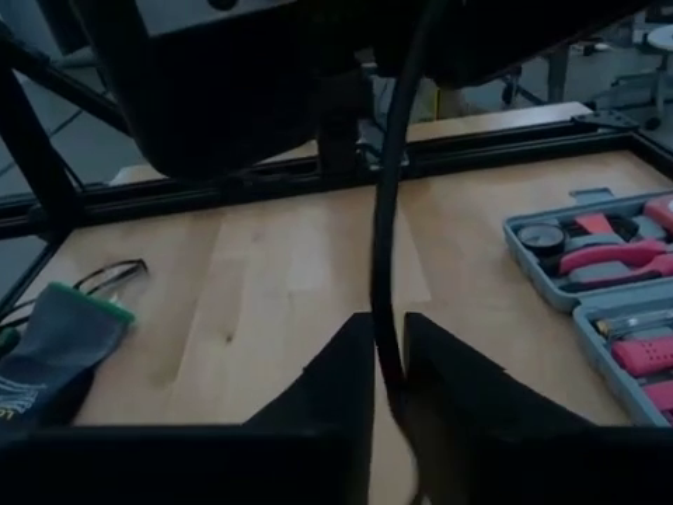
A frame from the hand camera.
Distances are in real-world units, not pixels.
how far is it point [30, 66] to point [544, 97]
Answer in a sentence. Taking depth into account, point [30, 66] and point [544, 97] are 267.8 centimeters apart.
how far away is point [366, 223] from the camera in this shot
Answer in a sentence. Along the camera's viewing axis, point [366, 223] is 49.7 centimeters out.
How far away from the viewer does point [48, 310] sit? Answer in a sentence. The depth of point [48, 310] is 36.6 centimeters.
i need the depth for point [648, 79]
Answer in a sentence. In this image, the depth of point [648, 79] is roughly 249.7 centimeters.
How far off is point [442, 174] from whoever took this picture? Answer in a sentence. The range from the camera to point [442, 174] is 56.2 centimeters.
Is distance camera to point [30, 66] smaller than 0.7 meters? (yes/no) yes
